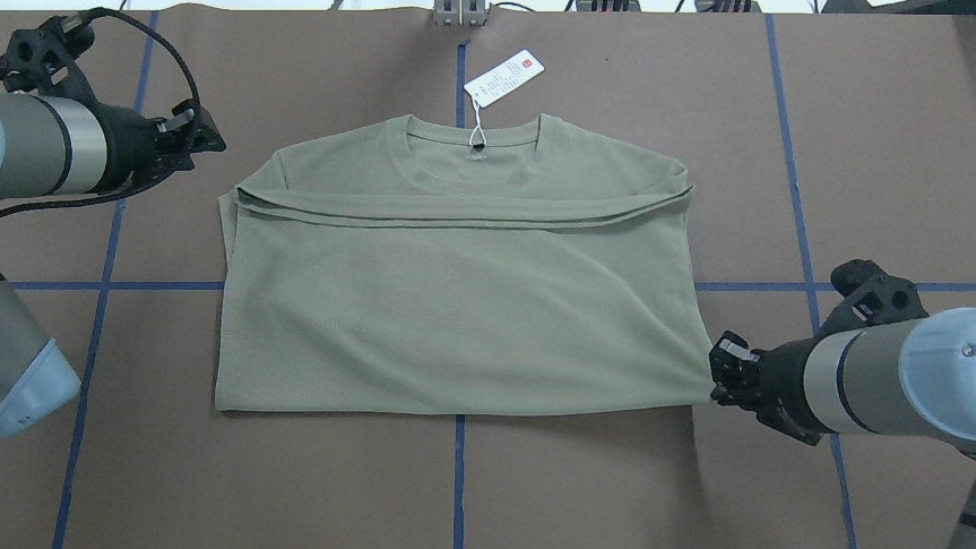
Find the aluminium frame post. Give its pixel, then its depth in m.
(459, 0), 0.992 m
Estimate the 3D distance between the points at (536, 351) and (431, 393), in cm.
12.4
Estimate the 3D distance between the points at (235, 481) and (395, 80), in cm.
53.6
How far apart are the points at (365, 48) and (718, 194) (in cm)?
48.6
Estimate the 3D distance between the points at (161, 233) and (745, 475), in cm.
71.0
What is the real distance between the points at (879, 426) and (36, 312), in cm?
85.1
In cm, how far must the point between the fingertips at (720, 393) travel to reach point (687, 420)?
7.9
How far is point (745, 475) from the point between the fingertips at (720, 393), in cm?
10.7
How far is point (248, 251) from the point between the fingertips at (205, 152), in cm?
11.6
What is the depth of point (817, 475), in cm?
82.3
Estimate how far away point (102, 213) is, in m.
0.93
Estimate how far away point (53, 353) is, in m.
0.63
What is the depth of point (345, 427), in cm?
84.1
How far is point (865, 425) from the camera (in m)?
0.54
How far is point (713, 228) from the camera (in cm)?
93.1
